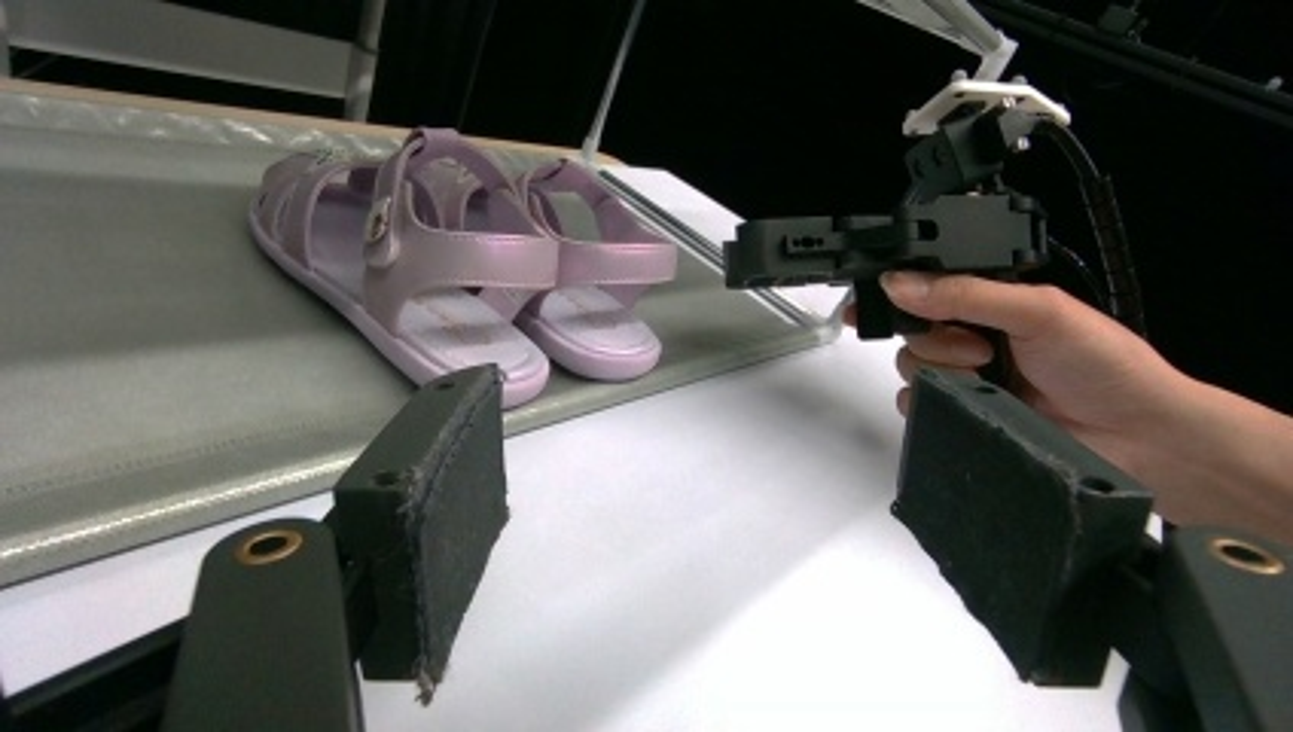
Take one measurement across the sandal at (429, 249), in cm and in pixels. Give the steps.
Actual span ~ 8.2 cm
Opposite edges: (360, 331), (497, 171)
Apparent span = sqrt((497 - 360)**2 + (331 - 171)**2) = 211 px
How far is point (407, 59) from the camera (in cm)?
165.8
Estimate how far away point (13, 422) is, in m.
0.171
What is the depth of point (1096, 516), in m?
0.067
